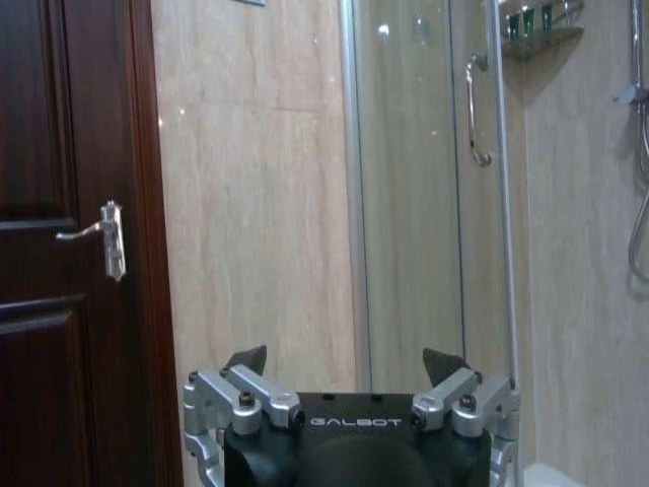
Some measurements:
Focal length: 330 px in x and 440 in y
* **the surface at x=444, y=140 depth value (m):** 0.688
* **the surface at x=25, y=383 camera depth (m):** 0.740
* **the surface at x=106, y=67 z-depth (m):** 0.788
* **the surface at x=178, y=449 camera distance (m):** 0.763
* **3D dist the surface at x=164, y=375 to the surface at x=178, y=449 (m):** 0.135
